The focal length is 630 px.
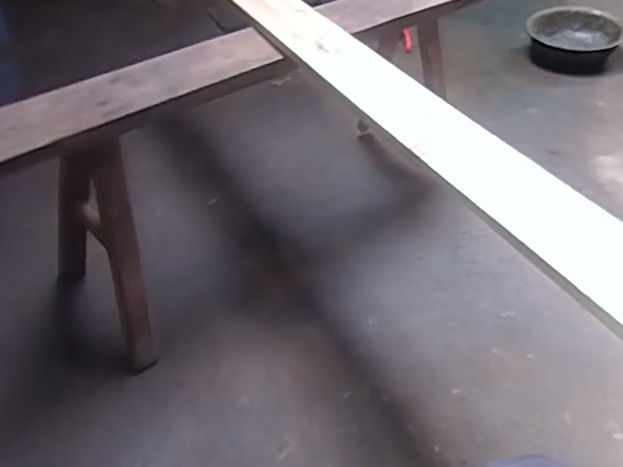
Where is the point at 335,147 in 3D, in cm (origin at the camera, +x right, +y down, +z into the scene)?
(7.0, -25.4, 185.2)

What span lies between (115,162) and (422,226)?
789 mm

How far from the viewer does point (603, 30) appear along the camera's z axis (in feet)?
7.26

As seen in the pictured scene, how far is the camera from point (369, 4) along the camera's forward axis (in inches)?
54.86

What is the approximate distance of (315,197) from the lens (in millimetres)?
1641

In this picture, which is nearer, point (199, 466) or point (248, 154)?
point (199, 466)

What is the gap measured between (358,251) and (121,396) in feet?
1.98

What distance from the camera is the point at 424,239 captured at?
59.10 inches

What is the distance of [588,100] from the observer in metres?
1.97

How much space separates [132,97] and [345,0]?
1.860 feet

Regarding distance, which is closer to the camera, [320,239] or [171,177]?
[320,239]

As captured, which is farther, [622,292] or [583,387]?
[583,387]

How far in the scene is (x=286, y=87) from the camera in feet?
6.90

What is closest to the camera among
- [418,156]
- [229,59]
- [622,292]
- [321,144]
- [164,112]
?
[622,292]

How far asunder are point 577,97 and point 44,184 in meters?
1.60

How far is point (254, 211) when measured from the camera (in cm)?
159.4

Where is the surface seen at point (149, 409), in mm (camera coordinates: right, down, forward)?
(-306, 333, 1207)

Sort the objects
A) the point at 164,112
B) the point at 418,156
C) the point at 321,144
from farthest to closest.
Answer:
the point at 321,144, the point at 164,112, the point at 418,156

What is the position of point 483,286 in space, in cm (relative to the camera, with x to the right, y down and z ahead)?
(37.9, 11.8, 137.6)

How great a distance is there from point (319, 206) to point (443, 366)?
56.2cm

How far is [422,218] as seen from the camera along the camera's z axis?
5.158 feet

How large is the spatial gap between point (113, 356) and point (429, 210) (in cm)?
83.1

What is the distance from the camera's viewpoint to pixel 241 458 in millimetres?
1113
